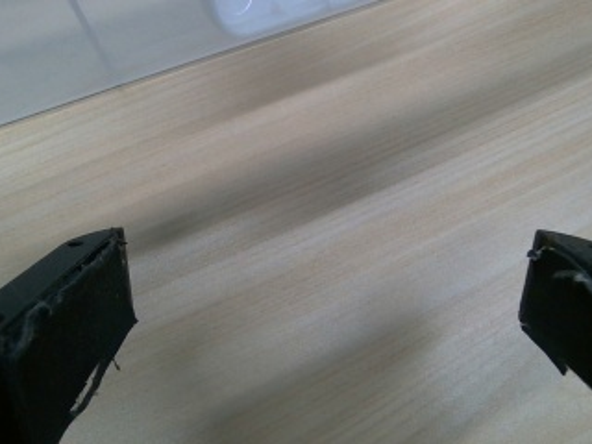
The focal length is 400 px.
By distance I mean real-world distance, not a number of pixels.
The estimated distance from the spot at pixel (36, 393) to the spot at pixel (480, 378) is 0.114 m.
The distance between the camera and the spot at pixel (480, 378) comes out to 0.120 m.
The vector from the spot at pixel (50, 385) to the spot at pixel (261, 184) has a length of 0.084 m.
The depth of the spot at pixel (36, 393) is 0.060 m.
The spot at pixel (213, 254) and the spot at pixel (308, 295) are 0.032 m apart.
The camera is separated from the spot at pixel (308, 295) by 0.123 m.
